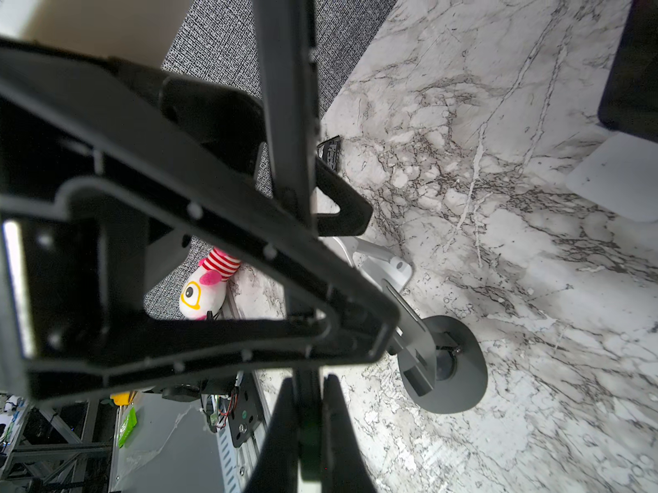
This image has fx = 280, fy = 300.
- Please compute the straight-line distance between the surface at [486, 208] and the surface at [406, 198]. Answer in cm. Tell me briefly.
- ~10.0cm
- Tell me the distance from the camera to the surface at [510, 240]. Answer in cm. Tell me briefly.
- 28.3cm or so.
- Let me check the distance from the surface at [510, 240] to the surface at [478, 31]. Answer in cm. Tell me briefly.
- Around 30.4cm, point to point.
- Work out how far the surface at [406, 198] is from the camera's viewpoint. Answer in cm. Tell me briefly.
- 38.1cm, roughly.
